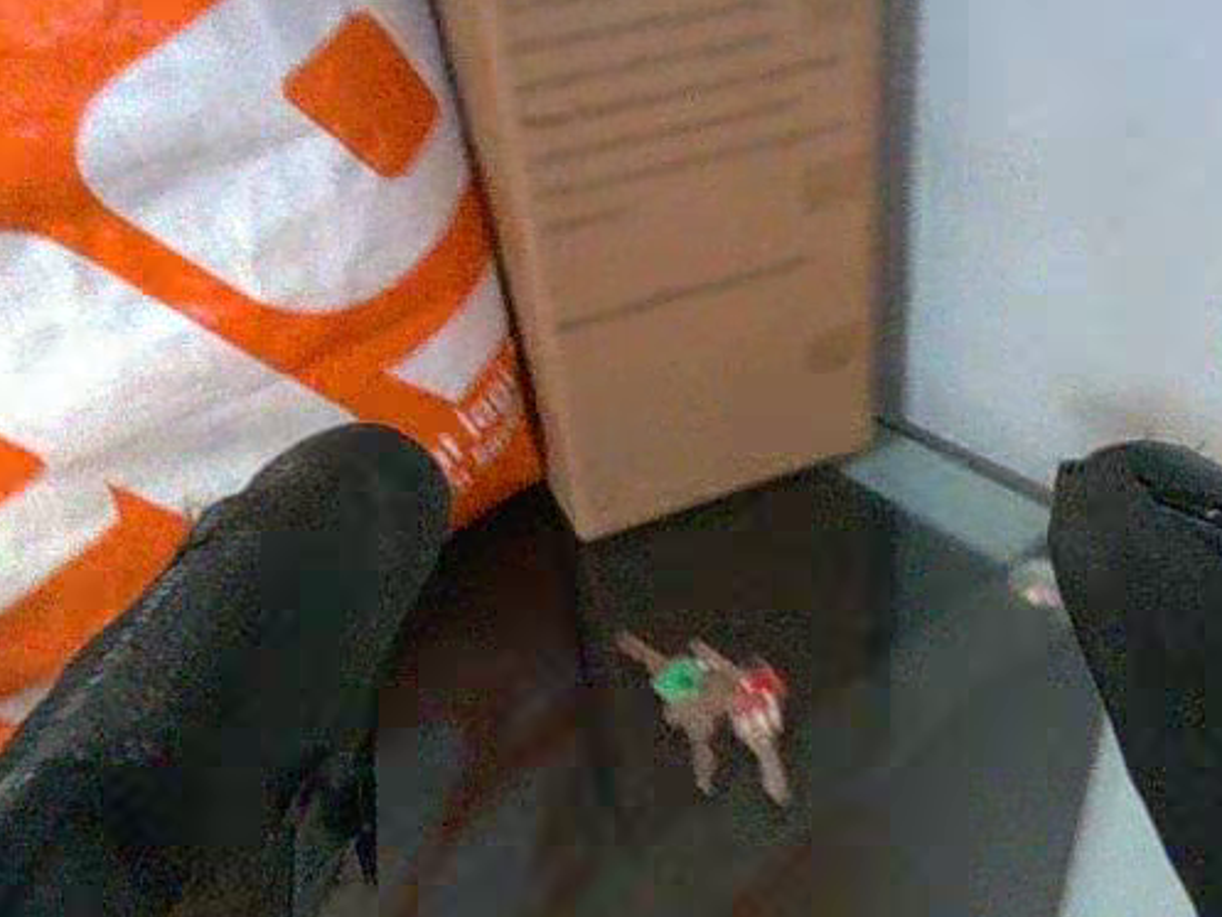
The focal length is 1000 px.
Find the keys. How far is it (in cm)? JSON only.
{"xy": [714, 701], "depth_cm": 41.6}
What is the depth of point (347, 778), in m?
0.079
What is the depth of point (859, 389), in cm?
53.9
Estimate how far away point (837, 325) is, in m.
0.509
